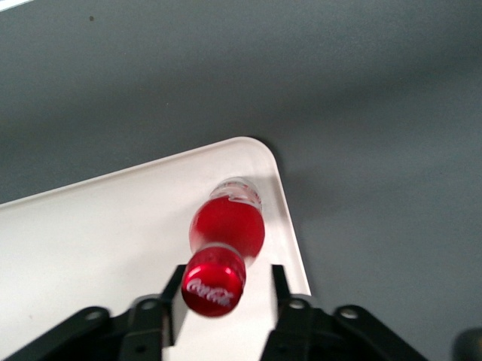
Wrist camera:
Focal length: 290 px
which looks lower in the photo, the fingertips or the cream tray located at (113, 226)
The fingertips

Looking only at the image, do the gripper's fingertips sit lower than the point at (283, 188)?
Yes

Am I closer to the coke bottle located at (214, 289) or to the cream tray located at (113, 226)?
The coke bottle

